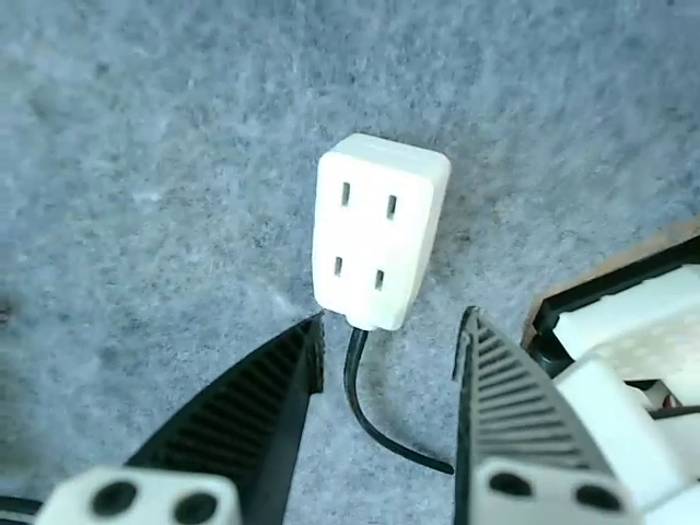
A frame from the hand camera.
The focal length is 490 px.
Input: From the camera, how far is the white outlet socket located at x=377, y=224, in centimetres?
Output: 12.4 centimetres
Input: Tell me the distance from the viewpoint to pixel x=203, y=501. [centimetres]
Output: 7.3 centimetres
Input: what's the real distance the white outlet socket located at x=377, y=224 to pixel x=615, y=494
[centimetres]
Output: 7.5 centimetres
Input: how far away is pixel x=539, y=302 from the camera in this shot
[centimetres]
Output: 17.8 centimetres
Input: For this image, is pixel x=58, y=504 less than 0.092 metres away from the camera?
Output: yes
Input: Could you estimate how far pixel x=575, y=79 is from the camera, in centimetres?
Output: 13.2 centimetres
